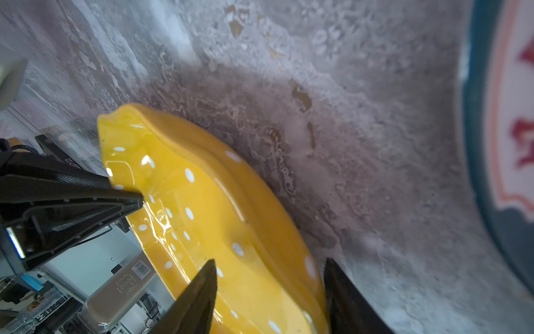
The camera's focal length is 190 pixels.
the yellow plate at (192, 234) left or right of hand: left
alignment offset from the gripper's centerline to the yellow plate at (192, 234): left: 60mm; down: 25mm
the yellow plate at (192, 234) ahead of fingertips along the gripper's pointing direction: 46mm
